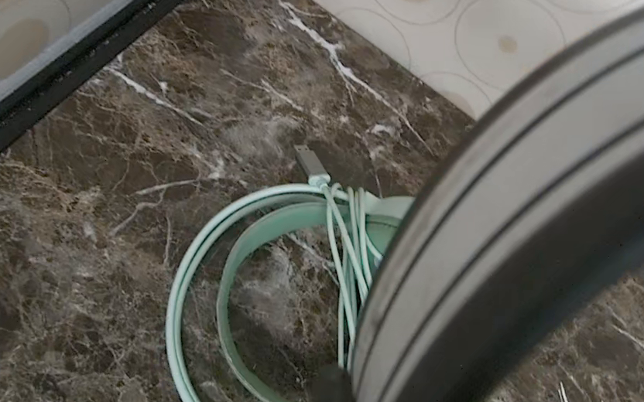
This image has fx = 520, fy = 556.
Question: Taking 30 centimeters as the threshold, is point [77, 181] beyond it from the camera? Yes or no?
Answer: yes

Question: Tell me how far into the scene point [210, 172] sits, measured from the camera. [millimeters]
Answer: 441 millimeters

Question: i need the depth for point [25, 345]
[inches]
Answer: 15 inches

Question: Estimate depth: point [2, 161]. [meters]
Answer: 0.40 meters

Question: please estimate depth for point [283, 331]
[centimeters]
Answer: 42 centimeters

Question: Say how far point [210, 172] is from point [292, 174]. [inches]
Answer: 3 inches

